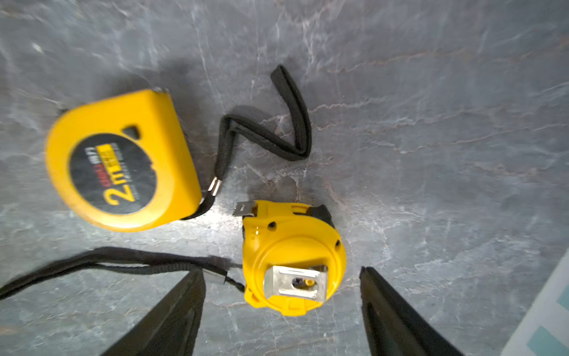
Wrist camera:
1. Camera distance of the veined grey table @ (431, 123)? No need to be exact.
~12 centimeters
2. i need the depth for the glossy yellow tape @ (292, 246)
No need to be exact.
~10 centimeters
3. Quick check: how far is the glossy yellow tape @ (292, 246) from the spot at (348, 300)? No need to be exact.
~9 centimeters
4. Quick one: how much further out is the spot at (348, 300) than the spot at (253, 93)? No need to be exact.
~5 centimeters
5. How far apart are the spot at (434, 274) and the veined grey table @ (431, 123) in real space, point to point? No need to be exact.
~11 centimeters
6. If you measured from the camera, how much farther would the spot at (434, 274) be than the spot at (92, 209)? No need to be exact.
~6 centimeters
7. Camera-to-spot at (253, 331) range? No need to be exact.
~16 centimeters
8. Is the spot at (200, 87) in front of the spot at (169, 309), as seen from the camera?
no
